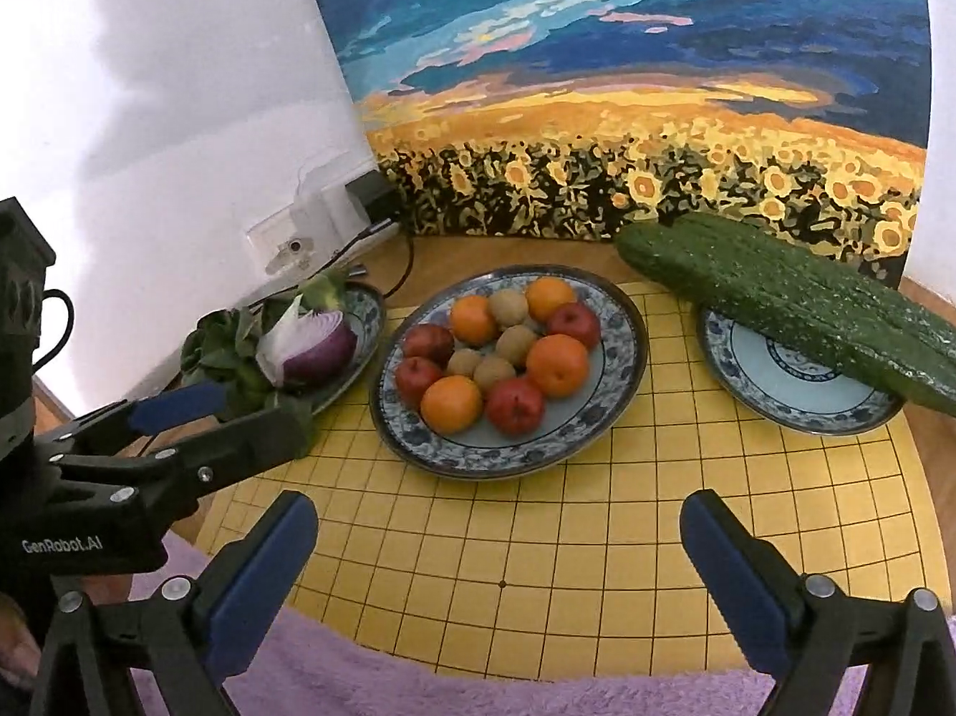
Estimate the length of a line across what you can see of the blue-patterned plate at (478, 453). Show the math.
Actual size ≈ 17.5 cm
Edges: (373, 417), (645, 327)
Apparent size = √((645 - 373)² + (417 - 327)²) = 287 px
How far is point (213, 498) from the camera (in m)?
0.279
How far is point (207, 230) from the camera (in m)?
0.375
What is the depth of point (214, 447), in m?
0.110
